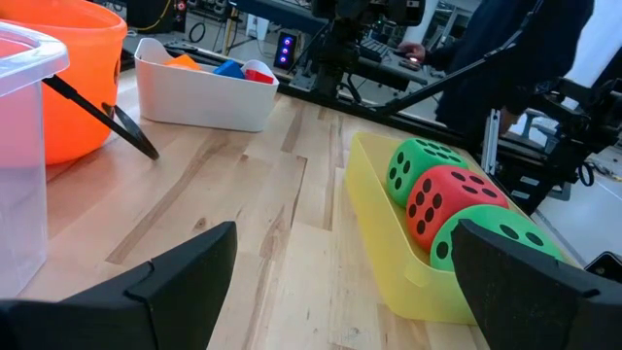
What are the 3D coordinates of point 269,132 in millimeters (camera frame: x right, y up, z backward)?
(-72, 74, -517)

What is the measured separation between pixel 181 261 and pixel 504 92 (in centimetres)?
77.7

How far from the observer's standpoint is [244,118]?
0.478 metres

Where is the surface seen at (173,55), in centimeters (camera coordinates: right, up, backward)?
(-30.8, 26.8, -68.6)

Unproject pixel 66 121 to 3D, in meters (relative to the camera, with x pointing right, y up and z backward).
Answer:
(-0.218, 0.050, -0.275)

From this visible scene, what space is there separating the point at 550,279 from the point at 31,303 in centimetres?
8.8

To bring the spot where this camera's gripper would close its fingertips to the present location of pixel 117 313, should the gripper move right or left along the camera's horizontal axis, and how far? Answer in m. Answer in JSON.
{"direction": "left", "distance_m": 0.043}

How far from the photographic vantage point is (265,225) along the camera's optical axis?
1.056 feet

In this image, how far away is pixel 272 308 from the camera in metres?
0.243

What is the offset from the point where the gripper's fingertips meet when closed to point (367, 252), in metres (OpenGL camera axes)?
(0.047, -0.059, -0.221)

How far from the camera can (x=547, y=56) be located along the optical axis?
0.642 m

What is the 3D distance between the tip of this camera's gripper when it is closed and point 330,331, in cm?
16.4

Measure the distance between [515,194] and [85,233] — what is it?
865 mm

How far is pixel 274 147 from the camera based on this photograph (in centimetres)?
47.7

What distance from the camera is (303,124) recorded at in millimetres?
586

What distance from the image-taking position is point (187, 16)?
4946mm

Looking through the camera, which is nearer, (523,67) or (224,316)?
(224,316)

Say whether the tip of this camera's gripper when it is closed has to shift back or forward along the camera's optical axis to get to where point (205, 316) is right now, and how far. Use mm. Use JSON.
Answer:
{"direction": "back", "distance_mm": 26}

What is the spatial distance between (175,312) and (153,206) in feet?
0.854

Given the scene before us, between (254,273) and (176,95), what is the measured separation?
0.288m

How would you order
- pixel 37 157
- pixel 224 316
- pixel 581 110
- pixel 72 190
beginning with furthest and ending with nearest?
pixel 581 110 > pixel 72 190 > pixel 224 316 > pixel 37 157

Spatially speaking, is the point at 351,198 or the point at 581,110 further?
the point at 581,110

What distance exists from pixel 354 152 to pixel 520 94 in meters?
0.497

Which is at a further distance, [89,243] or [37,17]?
[37,17]

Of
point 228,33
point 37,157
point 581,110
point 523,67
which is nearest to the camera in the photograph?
point 37,157

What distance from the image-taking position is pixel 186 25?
16.067ft

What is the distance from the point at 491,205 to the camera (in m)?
0.300
